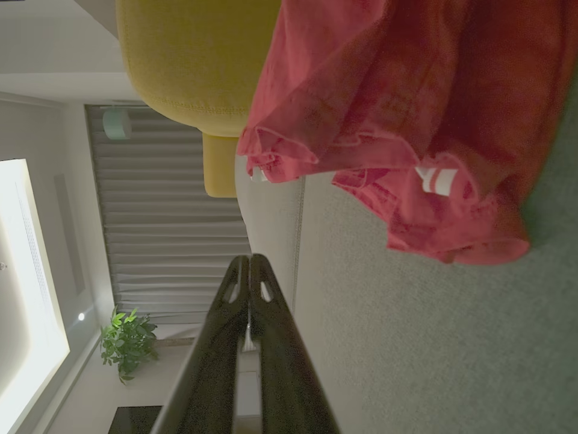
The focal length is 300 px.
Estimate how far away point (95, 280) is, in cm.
417.3
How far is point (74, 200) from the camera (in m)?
3.796
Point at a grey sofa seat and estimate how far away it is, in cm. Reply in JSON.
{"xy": [459, 348], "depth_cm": 14.6}
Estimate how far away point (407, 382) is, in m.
0.183
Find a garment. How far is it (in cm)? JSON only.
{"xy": [410, 94], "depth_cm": 10.2}
